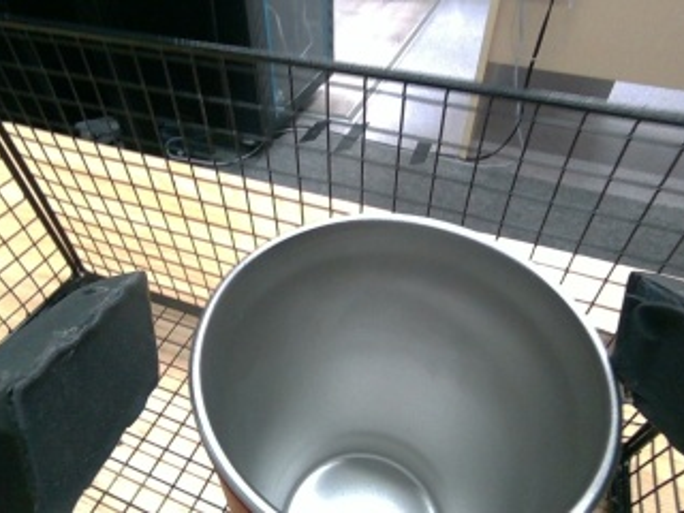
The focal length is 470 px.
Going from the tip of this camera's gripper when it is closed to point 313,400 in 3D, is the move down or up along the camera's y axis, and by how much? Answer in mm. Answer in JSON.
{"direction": "down", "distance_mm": 37}

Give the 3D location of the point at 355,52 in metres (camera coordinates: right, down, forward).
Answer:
(0.066, -0.958, 2.174)

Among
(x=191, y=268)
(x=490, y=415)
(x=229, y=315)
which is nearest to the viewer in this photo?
(x=229, y=315)

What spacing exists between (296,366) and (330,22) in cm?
190.2

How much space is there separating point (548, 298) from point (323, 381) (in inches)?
2.66

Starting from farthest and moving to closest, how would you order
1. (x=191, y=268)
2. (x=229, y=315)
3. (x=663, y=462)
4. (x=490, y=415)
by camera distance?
(x=191, y=268), (x=663, y=462), (x=490, y=415), (x=229, y=315)

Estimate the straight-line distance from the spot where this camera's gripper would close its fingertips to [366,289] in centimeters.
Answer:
2.2

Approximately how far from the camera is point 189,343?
26.5 centimetres

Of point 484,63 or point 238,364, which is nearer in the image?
point 238,364

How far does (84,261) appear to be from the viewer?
321mm

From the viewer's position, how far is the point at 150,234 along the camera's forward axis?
1.115ft

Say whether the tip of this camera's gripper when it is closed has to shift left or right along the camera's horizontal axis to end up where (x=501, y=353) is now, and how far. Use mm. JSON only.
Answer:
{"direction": "right", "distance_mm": 33}

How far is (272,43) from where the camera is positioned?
4.618ft

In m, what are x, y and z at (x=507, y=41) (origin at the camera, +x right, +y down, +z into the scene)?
(0.456, -0.591, 1.270)

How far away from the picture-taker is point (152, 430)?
0.23 meters

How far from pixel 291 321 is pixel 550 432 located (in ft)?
0.23

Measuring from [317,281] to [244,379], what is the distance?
0.03 meters

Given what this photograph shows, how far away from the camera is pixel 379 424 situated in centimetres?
14.4

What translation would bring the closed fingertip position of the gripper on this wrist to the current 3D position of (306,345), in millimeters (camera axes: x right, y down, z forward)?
(-19, 19, 21)

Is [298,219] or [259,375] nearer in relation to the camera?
[259,375]

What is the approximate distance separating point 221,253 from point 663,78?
136.8 centimetres

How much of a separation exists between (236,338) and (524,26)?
1.38 meters

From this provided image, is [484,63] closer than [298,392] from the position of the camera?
No

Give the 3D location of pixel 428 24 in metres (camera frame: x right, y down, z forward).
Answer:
(0.457, -1.224, 2.439)

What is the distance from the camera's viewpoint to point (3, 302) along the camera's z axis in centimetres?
29.7

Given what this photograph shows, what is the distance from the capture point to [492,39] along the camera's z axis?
1282 millimetres

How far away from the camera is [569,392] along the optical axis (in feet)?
0.35
